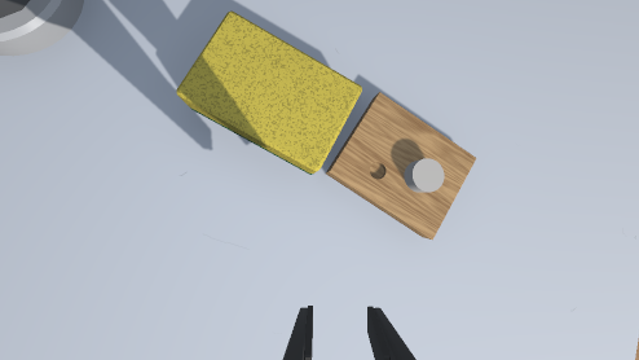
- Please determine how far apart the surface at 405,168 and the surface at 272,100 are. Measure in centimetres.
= 10.4
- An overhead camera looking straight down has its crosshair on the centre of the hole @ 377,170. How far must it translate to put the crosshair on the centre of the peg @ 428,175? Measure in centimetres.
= 3.1
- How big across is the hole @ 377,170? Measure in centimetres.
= 1.2
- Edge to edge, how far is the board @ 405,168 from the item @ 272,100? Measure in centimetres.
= 0.7
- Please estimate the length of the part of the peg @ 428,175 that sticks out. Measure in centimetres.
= 1.3
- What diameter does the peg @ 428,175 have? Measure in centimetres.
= 2.3
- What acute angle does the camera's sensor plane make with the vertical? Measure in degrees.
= 81
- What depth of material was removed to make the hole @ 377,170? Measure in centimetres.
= 0.4
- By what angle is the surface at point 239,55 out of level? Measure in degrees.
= 0
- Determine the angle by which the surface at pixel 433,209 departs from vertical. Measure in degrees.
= 90
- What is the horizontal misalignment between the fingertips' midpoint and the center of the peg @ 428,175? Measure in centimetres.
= 9.9
